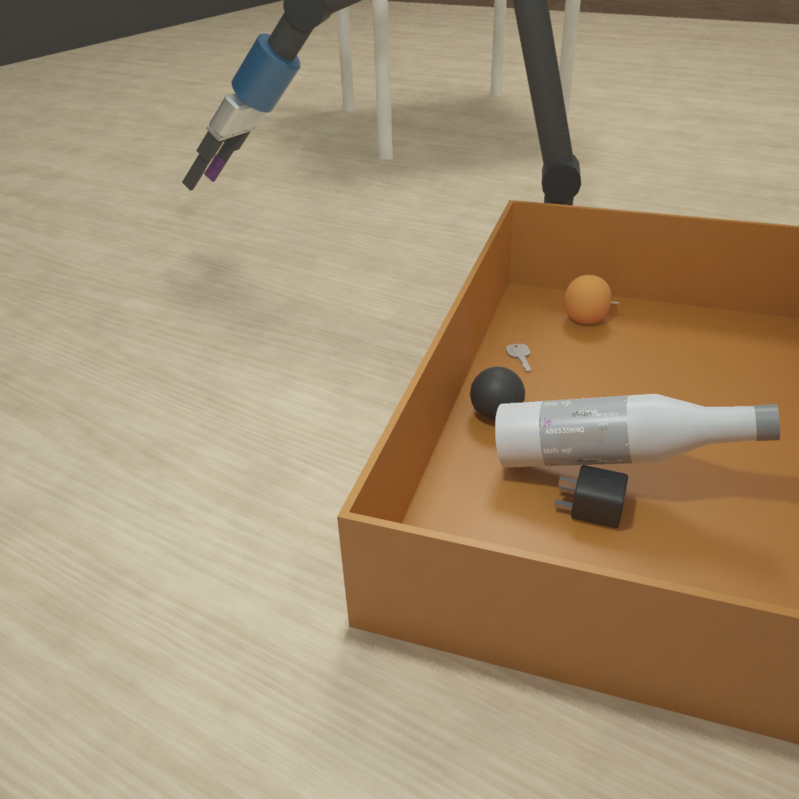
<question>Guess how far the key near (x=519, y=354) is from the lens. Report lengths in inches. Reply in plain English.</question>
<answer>About 34.0 inches from the camera.</answer>
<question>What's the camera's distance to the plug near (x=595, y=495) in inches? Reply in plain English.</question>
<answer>I'd say 24.5 inches.</answer>
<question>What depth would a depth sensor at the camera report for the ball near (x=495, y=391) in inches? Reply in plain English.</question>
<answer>Roughly 28.8 inches from the viewpoint.</answer>
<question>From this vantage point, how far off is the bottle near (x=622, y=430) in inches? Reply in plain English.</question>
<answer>That's 24.4 inches.</answer>
